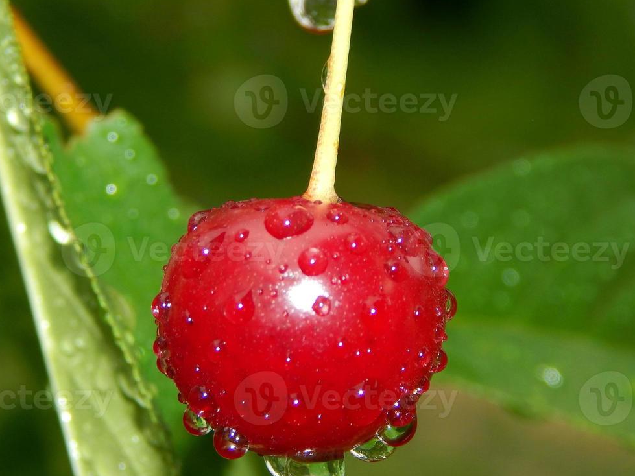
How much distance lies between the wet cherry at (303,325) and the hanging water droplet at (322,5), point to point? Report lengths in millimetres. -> 29 mm
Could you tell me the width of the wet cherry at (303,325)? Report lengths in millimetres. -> 18 mm
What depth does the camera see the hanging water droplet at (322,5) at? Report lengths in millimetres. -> 101 mm
